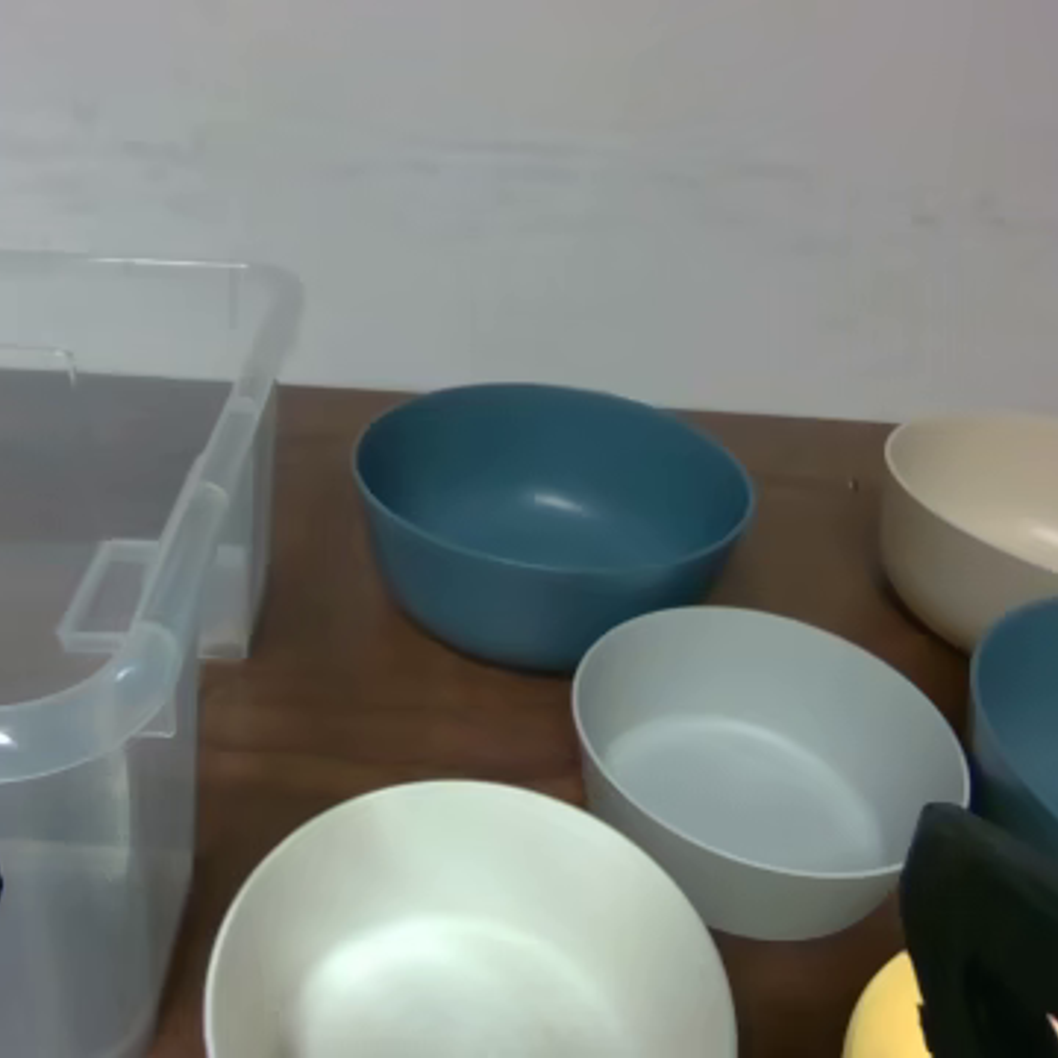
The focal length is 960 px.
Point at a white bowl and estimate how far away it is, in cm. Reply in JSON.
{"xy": [451, 927], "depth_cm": 26.9}
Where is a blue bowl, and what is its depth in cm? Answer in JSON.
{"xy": [562, 504], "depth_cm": 47.6}
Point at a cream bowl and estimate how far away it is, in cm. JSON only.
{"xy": [1044, 509], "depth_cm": 47.3}
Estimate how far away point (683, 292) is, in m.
0.563
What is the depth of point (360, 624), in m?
0.403
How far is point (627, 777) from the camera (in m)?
0.330
